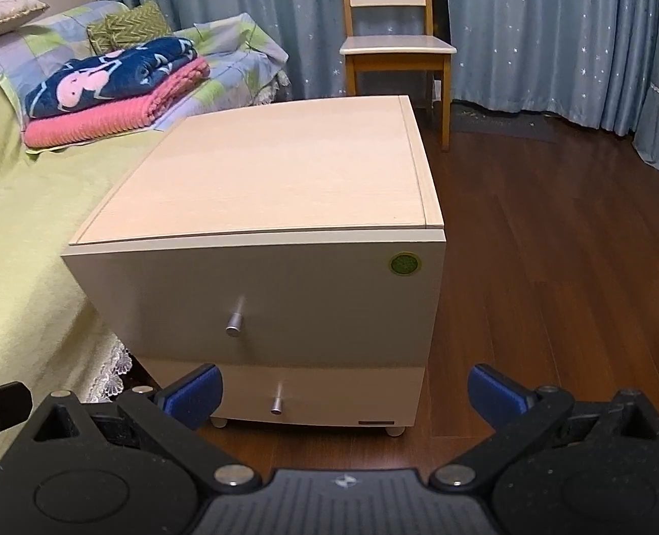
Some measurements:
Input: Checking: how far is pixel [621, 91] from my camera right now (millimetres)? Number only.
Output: 1219
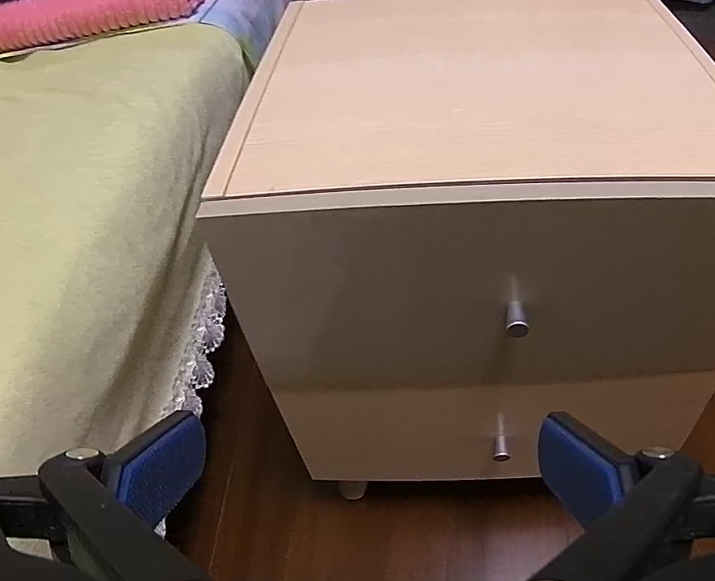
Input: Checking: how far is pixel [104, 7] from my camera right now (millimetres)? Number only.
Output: 791
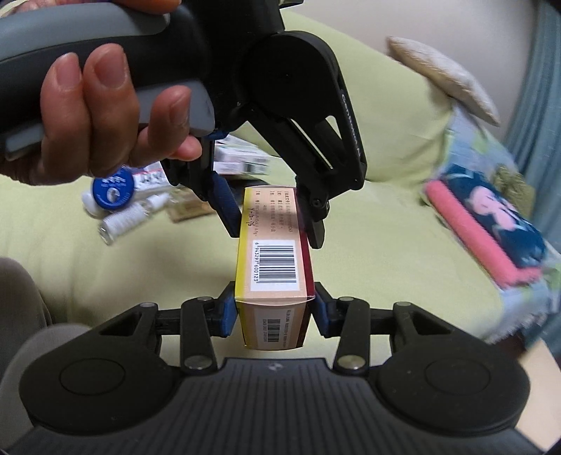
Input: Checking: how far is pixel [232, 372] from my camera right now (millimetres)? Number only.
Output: 55
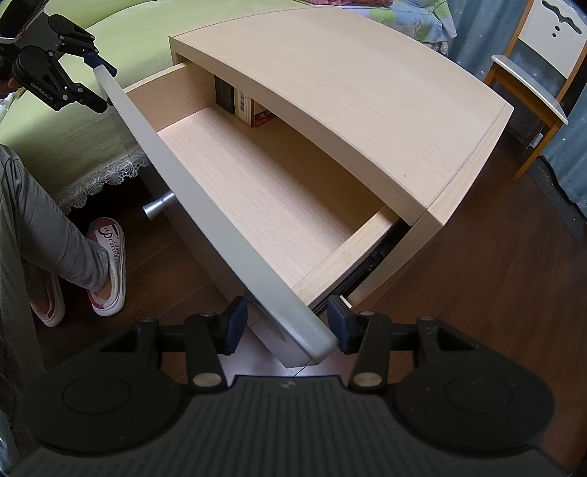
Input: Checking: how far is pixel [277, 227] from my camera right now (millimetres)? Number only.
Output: 241
